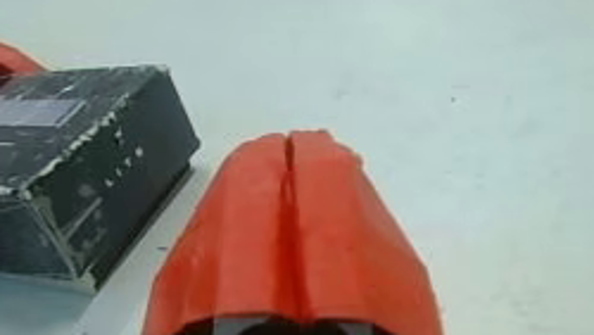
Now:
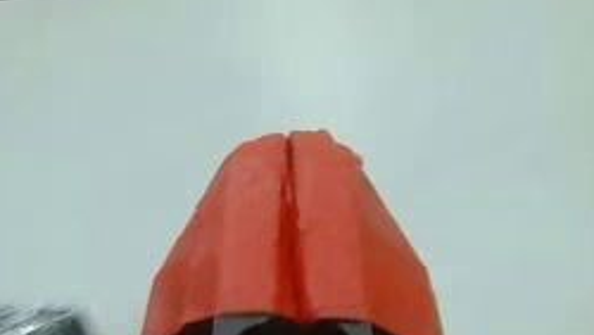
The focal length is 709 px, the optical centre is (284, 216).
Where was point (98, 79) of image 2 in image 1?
out of view
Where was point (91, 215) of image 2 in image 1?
[152, 13]
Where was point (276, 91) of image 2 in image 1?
out of view
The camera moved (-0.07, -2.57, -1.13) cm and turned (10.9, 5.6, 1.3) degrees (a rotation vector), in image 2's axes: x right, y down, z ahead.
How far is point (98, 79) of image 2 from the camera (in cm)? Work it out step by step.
In image 1: out of view, so can't triangulate
Depth ≈ 47.0 cm
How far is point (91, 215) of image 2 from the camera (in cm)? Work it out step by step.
In image 1: (152, 13)
Lens distortion: small
With the camera's turn undone = (152, 13) rotated by (-10.9, -5.6, -1.3) degrees = (82, 154)
Disparity in y = 154 − 215 = -61 px
Pixels from centre = 154 − 216 = -62 px
Depth = (focal length × move down − pixels from centre × move ahead) / disparity = (709 × (-2.57) − (-62) × (-1.13)) / (-61) = (-1822.13 − 70.06) / (-61) = -1892.19 / (-61) = 31.0 cm
